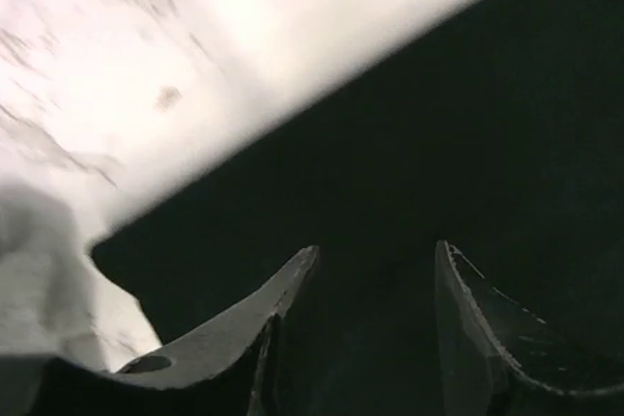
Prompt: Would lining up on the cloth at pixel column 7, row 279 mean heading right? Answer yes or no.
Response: no

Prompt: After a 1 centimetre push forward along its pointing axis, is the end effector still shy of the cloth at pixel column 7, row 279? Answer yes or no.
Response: yes

